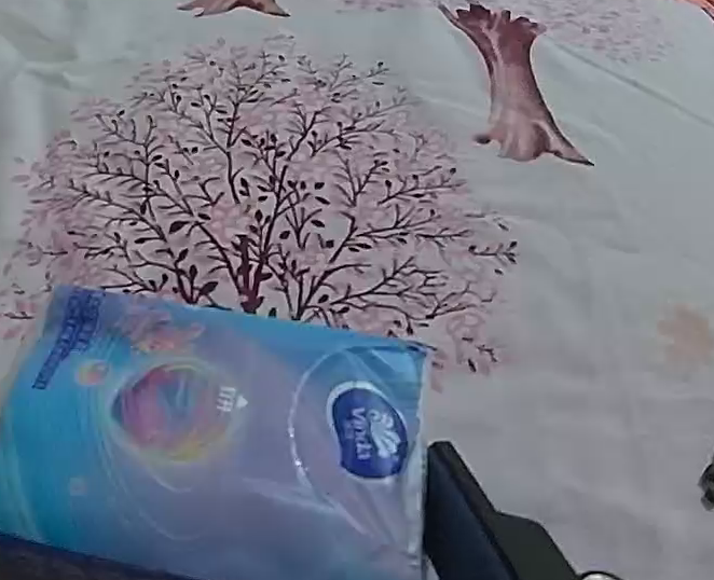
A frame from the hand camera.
range to the surface at (711, 477)	13.8 cm
the surface at (21, 152) vs the surface at (275, 506) nearer camera	the surface at (275, 506)
the surface at (169, 289) z-depth	14.3 cm
camera depth of the surface at (383, 544)	9.5 cm
